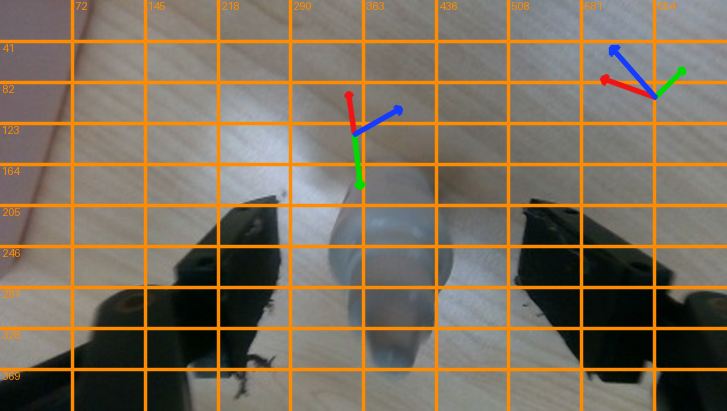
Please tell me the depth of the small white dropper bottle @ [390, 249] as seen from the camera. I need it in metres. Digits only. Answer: 0.078
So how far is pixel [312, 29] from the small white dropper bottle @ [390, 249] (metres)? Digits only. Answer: 0.082
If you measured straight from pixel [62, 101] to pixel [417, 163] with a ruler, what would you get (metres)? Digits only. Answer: 0.128
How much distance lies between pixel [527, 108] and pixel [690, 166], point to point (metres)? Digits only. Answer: 0.062
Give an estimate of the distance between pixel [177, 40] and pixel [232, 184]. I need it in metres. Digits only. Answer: 0.052
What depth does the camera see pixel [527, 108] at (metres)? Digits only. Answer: 0.125
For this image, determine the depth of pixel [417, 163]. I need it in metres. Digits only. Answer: 0.133
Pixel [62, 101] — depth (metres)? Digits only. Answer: 0.132
